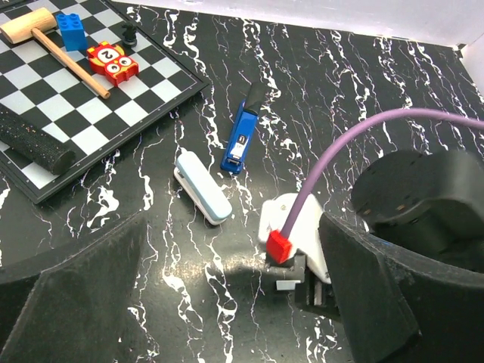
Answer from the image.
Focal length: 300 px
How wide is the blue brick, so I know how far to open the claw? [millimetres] 33 mm
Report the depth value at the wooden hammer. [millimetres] 436 mm
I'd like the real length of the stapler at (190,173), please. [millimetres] 103 mm
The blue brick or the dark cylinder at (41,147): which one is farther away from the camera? the blue brick
